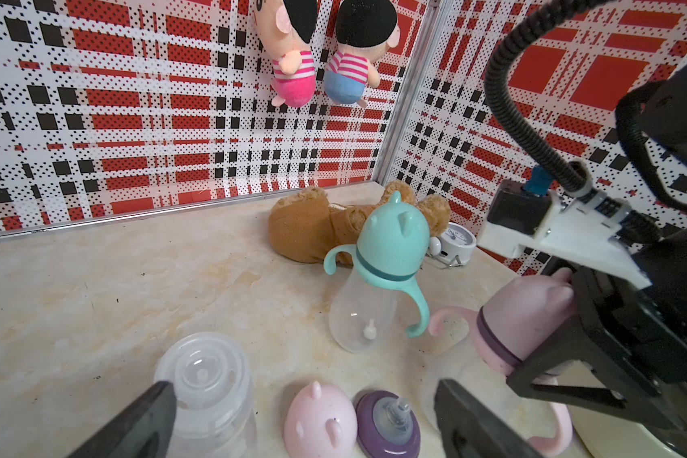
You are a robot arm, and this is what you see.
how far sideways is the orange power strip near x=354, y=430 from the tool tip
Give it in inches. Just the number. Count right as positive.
Not in view

